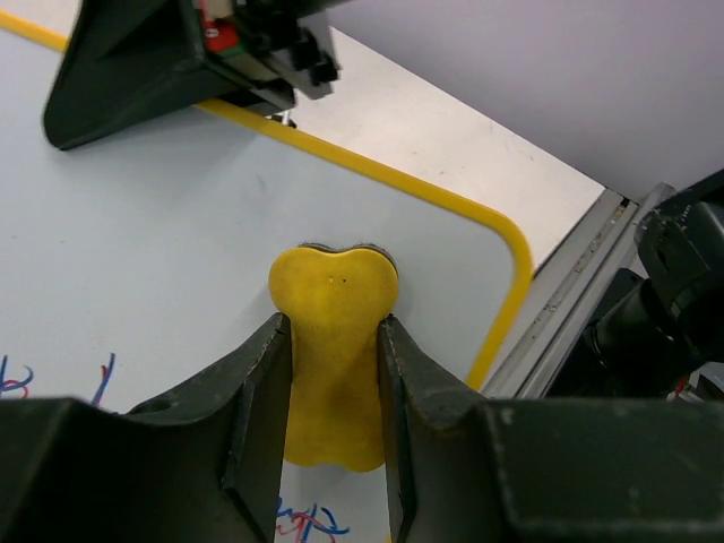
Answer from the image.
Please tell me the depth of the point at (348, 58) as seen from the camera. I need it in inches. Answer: Looks like 22.2 inches.
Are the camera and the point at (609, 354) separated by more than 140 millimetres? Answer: Yep.
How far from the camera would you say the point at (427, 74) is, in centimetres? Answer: Looks like 61.4 centimetres.
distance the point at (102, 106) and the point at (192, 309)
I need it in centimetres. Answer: About 7.3 centimetres apart.
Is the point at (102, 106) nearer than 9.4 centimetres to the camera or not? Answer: Nope.
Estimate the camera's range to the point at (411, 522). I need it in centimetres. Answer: About 7.6 centimetres from the camera.
